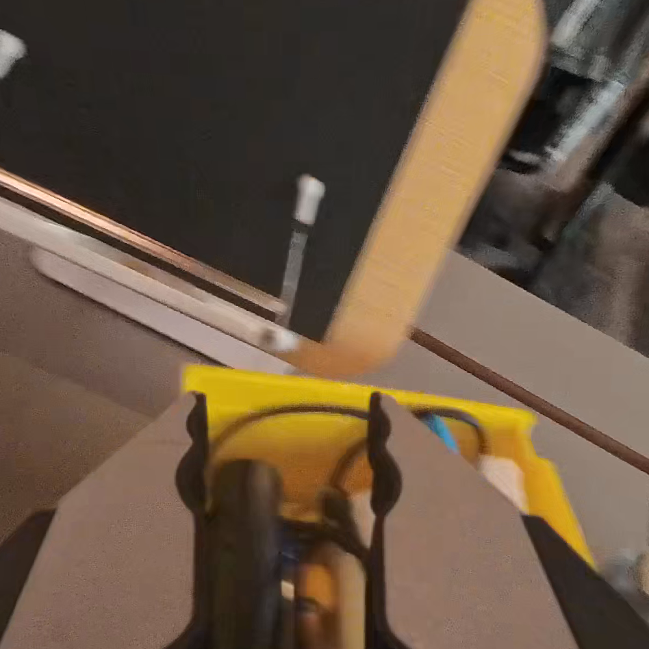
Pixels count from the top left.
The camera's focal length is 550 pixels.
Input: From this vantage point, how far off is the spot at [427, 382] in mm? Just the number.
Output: 505
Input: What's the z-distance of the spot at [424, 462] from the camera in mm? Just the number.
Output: 103
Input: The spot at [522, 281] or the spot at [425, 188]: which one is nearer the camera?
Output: spot at [425, 188]
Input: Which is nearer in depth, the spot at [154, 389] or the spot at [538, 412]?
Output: spot at [154, 389]
